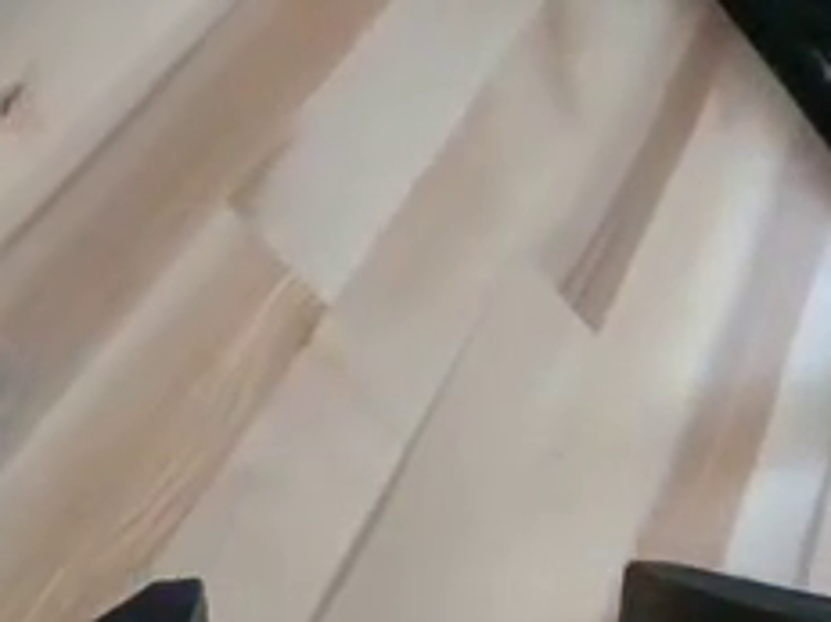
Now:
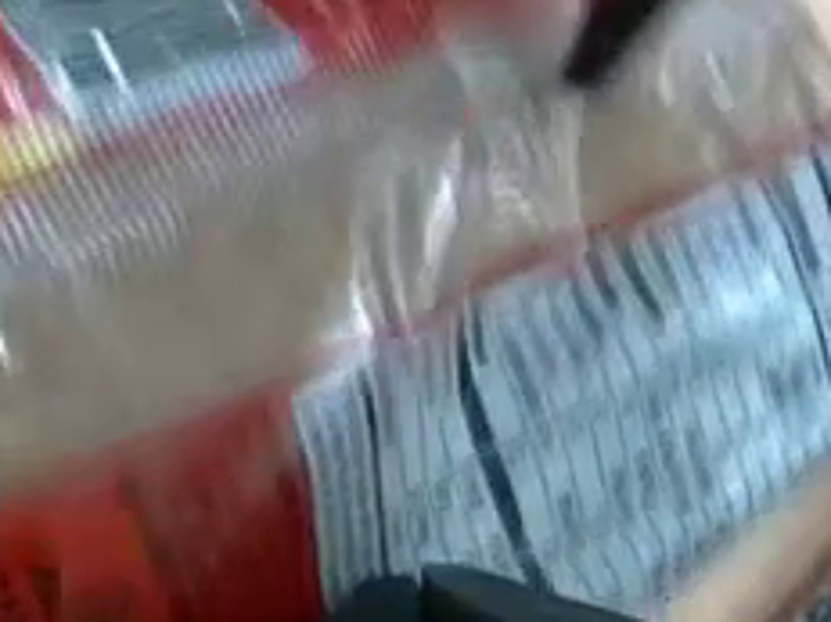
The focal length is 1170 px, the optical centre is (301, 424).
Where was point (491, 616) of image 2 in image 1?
on the gripper
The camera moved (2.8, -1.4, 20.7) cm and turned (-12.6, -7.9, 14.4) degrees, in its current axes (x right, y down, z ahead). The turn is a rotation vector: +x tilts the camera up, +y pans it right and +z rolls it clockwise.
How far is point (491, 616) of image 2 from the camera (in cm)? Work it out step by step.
In image 1: it moves with the camera, so can't triangulate
Depth by eye ~ 8.5 cm
